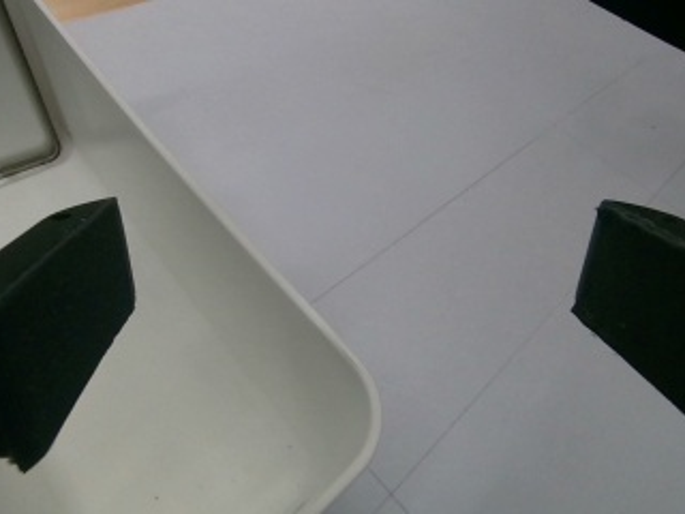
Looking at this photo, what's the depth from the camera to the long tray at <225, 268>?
About 6.7 in.
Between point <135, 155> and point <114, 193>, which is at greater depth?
Point <114, 193>.
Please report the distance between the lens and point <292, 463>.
About 7.9 in.
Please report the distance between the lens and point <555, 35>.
About 18.8 in.
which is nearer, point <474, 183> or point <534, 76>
Point <474, 183>.
